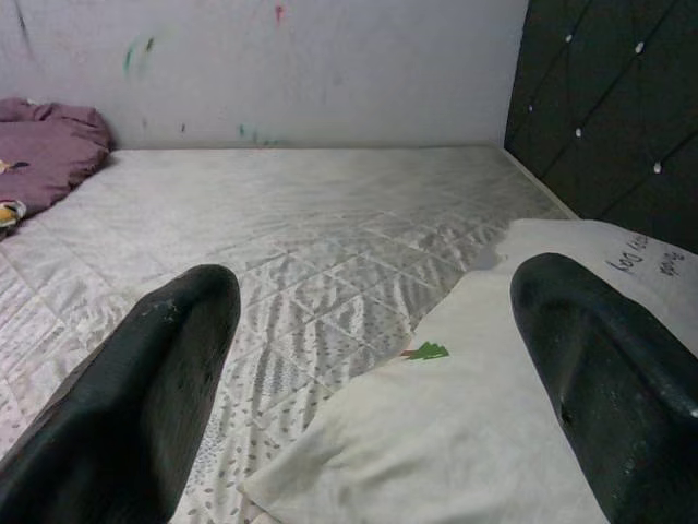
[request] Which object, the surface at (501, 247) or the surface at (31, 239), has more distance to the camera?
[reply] the surface at (31, 239)
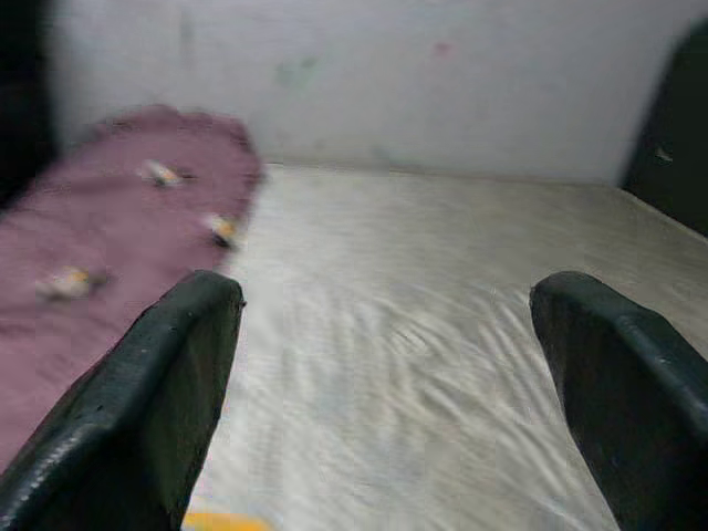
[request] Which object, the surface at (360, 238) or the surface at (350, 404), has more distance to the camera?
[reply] the surface at (360, 238)
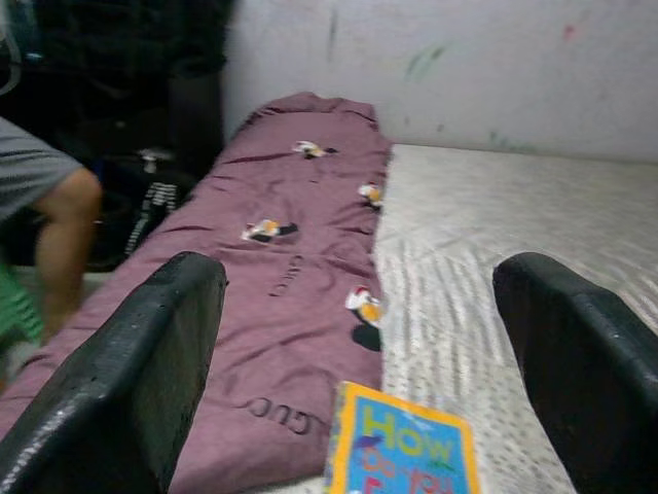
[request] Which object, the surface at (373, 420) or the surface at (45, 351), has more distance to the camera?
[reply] the surface at (45, 351)
